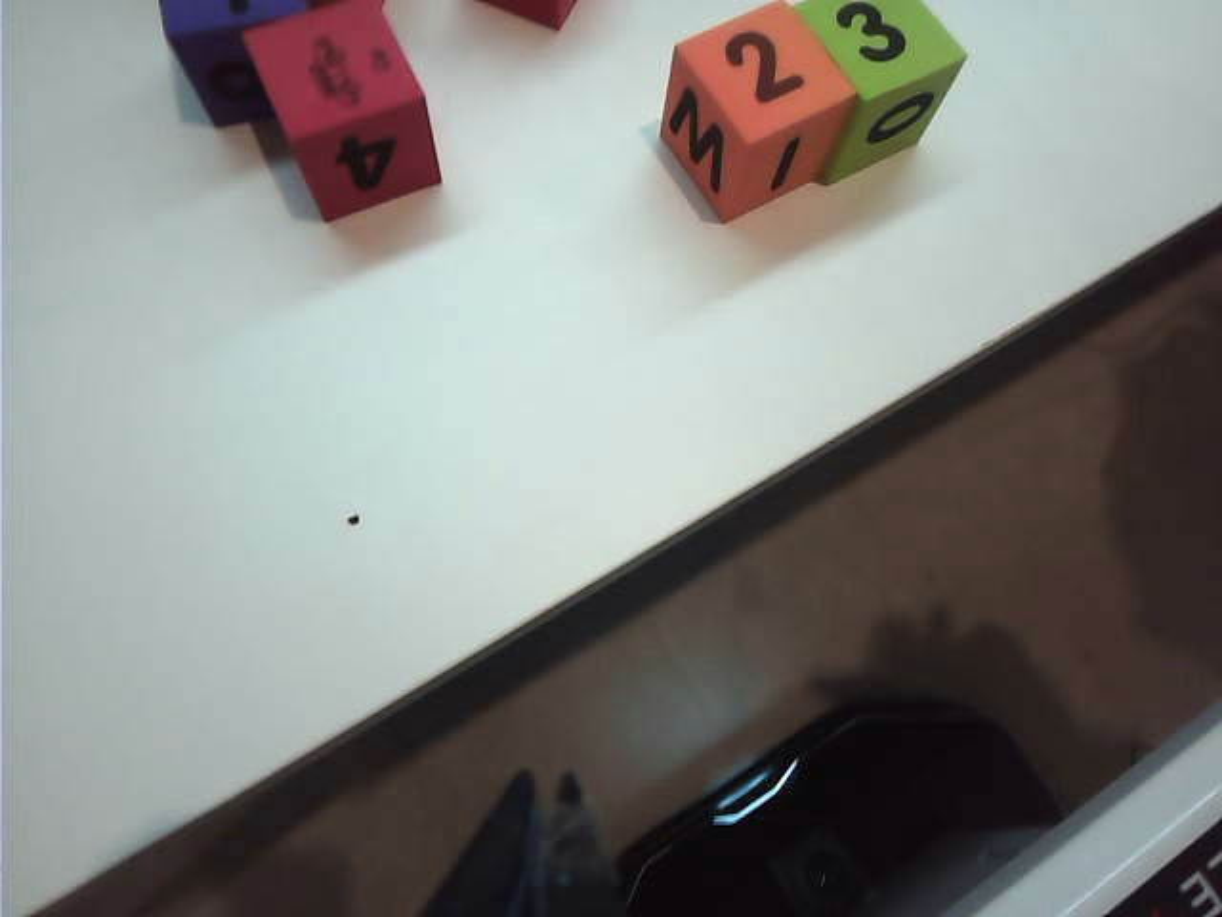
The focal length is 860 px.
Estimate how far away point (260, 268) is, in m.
0.337
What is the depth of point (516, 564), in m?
0.307
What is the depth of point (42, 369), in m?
0.317
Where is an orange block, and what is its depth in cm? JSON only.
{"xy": [760, 100], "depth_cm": 31.8}
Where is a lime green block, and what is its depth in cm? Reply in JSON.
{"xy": [902, 62], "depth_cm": 32.8}
